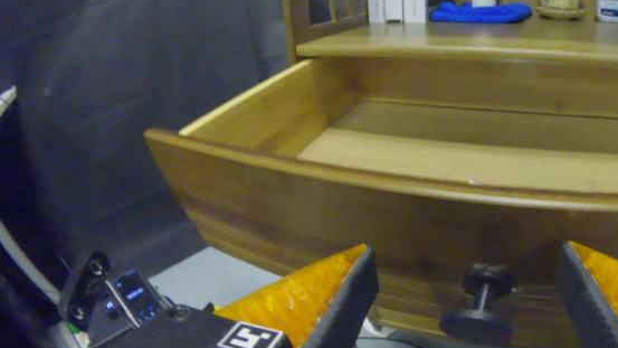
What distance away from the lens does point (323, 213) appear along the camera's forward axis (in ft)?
0.588

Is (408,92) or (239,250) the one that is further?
(408,92)

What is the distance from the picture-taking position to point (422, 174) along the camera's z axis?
13.05 inches

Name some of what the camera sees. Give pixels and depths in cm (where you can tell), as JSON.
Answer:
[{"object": "knob", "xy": [482, 301]}, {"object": "cloth wall", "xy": [119, 38]}, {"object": "drawer", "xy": [521, 161], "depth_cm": 30.8}, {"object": "shelf", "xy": [532, 38]}]

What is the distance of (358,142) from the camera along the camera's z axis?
1.362 feet

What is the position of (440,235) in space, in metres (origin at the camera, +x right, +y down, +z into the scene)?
(0.054, 0.031, 0.145)

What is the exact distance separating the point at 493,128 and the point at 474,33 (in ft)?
0.441

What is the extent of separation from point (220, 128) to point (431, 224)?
22.3cm

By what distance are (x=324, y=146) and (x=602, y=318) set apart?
1.217 ft

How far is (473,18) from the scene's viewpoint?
431 millimetres

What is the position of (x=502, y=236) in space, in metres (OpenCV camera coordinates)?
(0.074, 0.031, 0.128)

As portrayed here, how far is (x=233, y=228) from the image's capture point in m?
0.258

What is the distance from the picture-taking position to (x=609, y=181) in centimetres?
23.7

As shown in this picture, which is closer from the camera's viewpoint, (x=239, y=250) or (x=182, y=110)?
(x=239, y=250)

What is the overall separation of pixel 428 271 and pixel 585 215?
8.5 centimetres

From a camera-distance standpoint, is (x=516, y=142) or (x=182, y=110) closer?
(x=516, y=142)

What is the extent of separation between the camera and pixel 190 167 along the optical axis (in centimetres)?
23.8

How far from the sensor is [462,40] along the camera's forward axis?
319 mm
